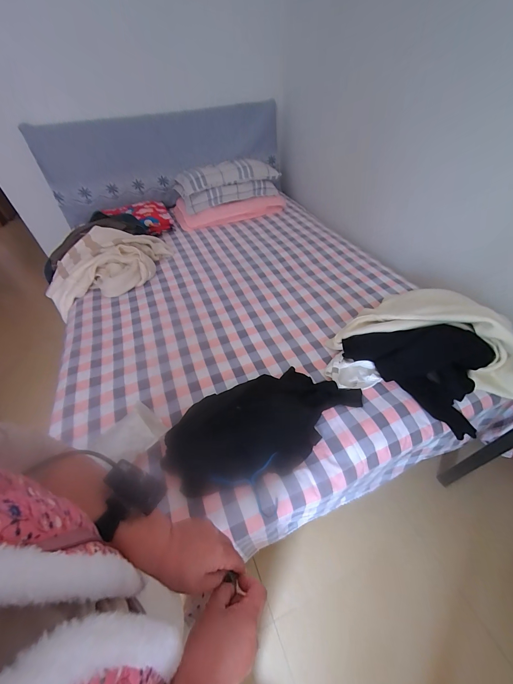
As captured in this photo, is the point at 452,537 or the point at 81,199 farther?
the point at 81,199

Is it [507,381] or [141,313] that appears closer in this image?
[507,381]

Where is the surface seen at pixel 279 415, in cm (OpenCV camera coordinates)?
(6.3, 20.6, 73.4)

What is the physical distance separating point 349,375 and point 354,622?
93.0 centimetres

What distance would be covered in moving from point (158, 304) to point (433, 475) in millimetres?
1433

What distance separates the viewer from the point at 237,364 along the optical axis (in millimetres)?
920

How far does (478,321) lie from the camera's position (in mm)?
731

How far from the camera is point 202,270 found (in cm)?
137.5

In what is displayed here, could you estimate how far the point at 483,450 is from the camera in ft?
3.020

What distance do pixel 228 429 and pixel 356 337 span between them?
0.506m

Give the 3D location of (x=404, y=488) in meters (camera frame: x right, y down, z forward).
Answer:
(0.659, 0.652, 1.168)

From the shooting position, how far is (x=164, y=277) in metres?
1.332

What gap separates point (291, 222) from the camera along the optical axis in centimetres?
168.4

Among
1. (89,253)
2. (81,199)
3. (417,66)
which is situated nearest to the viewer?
(417,66)

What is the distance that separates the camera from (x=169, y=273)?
4.441ft

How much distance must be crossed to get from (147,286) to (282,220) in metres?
0.972

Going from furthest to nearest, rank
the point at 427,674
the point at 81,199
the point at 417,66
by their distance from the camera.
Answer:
the point at 81,199
the point at 427,674
the point at 417,66

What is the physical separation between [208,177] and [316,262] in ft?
2.874

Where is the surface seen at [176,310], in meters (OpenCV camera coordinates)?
(-0.351, -0.138, 1.150)

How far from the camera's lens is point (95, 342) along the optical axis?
103.4 cm

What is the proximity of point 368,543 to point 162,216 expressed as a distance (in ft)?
6.684

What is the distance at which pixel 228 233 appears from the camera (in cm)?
162.5

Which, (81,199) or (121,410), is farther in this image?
(81,199)
